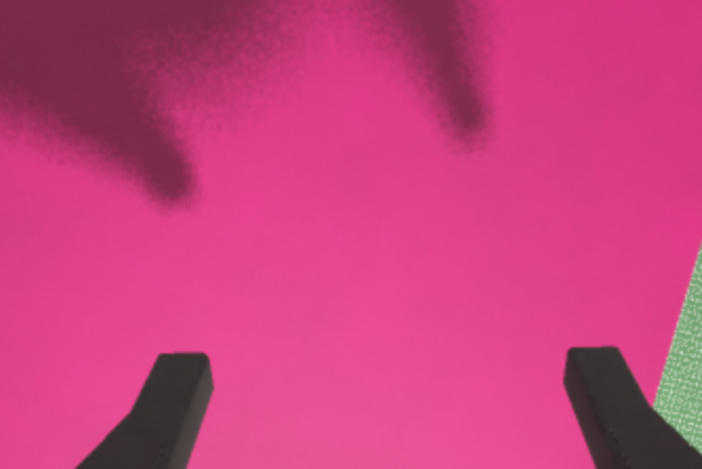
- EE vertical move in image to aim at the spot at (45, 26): up
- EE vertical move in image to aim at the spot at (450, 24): up
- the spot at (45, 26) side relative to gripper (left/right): left
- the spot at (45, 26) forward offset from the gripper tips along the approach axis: 53 millimetres
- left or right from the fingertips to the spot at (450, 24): right
